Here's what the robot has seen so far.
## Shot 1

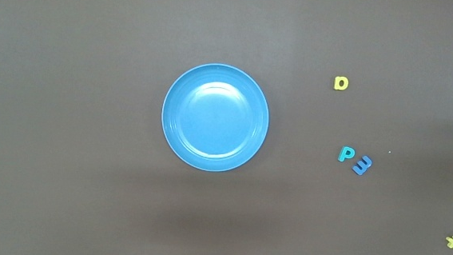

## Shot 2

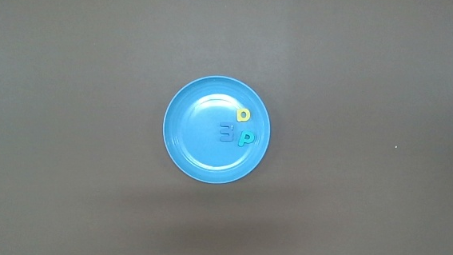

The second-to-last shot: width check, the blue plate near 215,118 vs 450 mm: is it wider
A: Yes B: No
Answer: B
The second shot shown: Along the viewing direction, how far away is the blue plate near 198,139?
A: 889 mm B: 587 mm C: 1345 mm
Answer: B
